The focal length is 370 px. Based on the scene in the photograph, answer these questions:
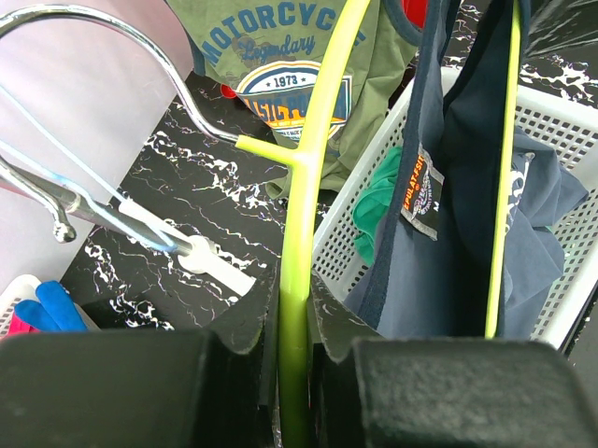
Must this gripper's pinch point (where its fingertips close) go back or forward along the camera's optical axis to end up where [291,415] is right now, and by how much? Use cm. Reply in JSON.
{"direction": "back", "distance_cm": 5.1}

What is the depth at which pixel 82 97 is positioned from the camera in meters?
0.567

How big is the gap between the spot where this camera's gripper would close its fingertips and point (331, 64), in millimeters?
80

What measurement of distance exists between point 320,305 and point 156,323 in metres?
0.570

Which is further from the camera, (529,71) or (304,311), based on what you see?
(529,71)

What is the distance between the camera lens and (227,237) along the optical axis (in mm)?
598

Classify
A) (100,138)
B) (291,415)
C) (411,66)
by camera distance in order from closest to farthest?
(291,415) → (411,66) → (100,138)

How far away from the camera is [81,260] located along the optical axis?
0.679 m

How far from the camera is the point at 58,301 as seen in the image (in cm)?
53.3

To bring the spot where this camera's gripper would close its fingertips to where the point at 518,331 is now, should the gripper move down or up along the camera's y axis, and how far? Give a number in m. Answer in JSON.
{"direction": "down", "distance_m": 0.087}

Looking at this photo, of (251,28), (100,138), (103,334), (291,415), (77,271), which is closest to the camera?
(103,334)

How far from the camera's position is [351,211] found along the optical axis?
1.505 ft

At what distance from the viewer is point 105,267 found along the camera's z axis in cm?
65.8

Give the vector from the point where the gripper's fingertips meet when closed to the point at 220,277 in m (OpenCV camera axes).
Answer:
(-0.120, 0.058, 0.409)

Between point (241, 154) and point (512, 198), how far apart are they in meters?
0.430

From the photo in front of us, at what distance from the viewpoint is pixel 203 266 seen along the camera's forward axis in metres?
0.570

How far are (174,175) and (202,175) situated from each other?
60 millimetres

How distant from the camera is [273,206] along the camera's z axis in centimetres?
58.7

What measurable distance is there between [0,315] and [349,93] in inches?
25.03

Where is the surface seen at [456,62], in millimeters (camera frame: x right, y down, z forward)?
(240, -255, 556)

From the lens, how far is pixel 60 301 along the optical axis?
0.532 meters

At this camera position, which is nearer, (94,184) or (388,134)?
(388,134)

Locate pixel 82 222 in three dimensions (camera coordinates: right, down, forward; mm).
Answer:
(-404, -9, 670)

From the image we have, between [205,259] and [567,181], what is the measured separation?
0.483 meters

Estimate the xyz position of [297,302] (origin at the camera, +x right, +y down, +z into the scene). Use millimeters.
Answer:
(-1, 22, 106)

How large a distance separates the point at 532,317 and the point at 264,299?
1.216ft
